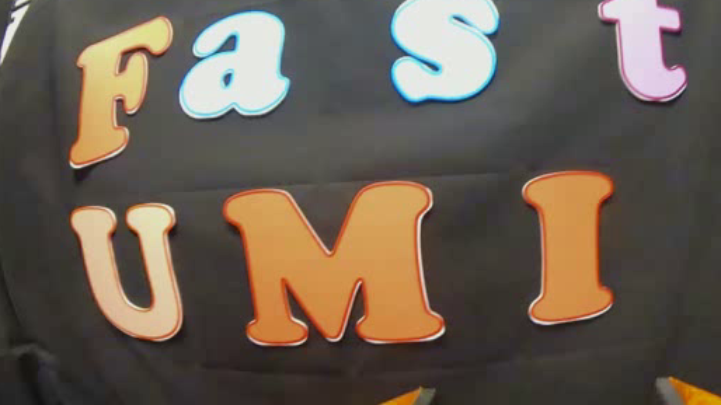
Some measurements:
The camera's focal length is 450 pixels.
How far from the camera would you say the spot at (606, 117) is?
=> 73.6 centimetres.
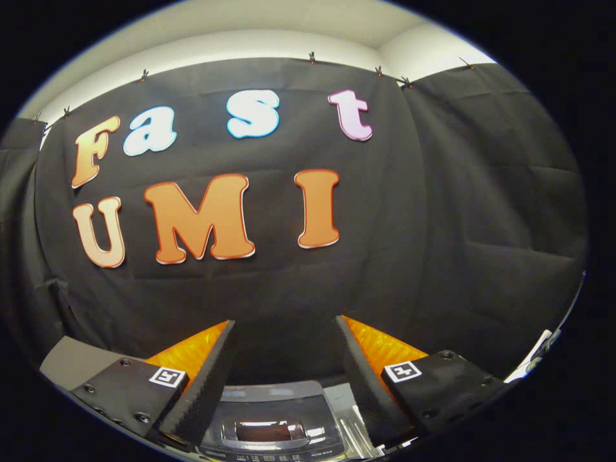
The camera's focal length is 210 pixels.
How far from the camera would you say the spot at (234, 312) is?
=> 69.8 centimetres.
